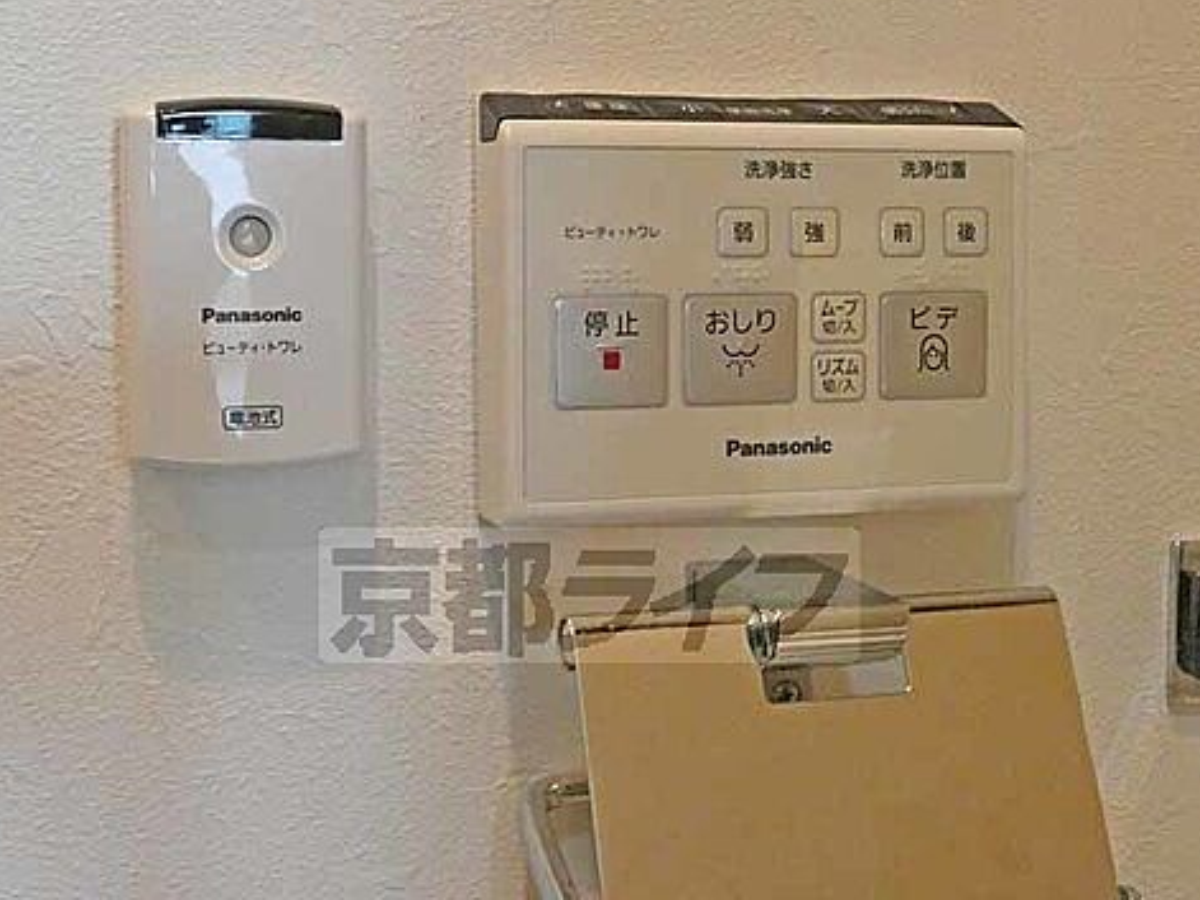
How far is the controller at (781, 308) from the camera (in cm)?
45.3
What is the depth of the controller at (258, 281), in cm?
42.8
